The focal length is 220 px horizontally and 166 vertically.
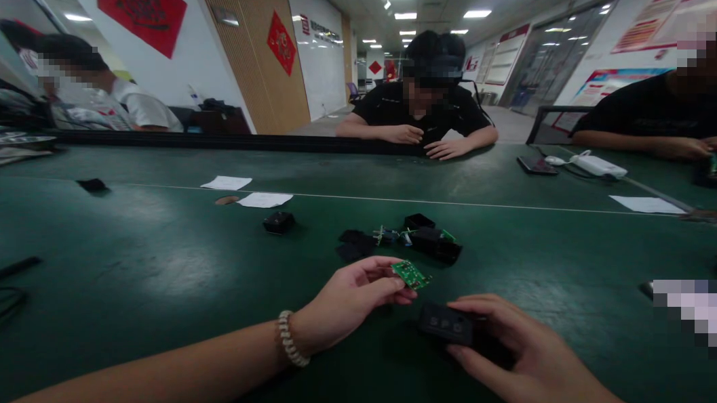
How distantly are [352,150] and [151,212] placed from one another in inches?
23.09

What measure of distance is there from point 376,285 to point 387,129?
73.8cm

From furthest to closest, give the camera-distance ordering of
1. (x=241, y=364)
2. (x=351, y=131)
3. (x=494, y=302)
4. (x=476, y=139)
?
(x=351, y=131), (x=476, y=139), (x=494, y=302), (x=241, y=364)

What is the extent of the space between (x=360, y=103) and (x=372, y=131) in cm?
27.8

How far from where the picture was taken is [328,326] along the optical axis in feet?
0.611

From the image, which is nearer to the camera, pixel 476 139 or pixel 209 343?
pixel 209 343

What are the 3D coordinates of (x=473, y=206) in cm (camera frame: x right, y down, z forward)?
(25.4, 1.4, 47.2)

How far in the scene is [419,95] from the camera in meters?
0.856

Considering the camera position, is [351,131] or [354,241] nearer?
[354,241]

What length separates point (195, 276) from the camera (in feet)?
1.035

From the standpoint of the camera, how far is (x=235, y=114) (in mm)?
2381

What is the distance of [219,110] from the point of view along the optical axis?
7.524ft

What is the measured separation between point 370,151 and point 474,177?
14.27 inches

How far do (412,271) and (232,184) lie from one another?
54.6 centimetres

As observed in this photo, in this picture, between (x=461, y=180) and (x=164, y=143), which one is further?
(x=164, y=143)

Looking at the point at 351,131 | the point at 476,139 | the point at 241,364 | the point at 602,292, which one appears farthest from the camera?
the point at 351,131

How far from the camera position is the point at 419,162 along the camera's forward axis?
2.368 ft

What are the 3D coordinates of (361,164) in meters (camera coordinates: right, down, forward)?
(0.013, -0.151, 0.699)

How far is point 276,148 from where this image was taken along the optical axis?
0.818 m

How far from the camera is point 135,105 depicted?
4.201 ft

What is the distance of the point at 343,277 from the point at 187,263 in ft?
0.884

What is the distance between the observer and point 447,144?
731mm

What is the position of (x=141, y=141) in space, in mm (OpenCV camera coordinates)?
(-843, -308, 911)
